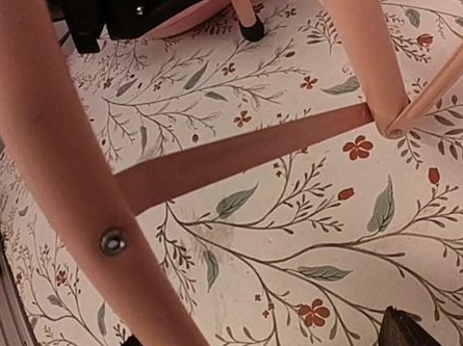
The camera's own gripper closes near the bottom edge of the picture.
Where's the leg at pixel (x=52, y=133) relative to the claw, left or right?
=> left
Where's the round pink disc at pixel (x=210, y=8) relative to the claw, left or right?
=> left
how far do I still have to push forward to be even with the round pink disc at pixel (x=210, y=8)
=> around 30.3 cm
